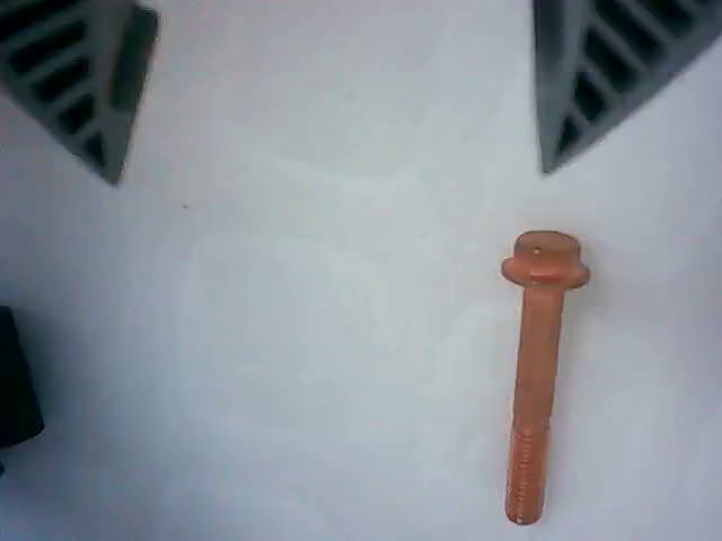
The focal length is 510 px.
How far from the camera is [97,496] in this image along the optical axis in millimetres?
221

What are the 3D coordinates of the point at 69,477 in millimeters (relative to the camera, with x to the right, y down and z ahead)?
(-127, 91, 223)

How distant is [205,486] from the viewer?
22.3 cm

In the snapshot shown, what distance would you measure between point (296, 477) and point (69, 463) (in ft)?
0.328

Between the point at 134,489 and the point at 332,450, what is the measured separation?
87 millimetres

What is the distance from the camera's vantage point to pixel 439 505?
0.718 ft

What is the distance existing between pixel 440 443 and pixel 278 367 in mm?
78

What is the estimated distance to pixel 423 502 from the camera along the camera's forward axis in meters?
0.219

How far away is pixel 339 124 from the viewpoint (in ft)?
0.723

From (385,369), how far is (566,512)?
0.096 meters

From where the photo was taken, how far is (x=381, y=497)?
0.220 meters

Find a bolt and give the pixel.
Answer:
[539, 372]

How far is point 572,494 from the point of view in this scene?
8.48 inches

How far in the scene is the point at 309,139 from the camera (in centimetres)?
22.4

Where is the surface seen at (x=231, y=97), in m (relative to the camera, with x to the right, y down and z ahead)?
(-0.057, -0.076, 0.225)
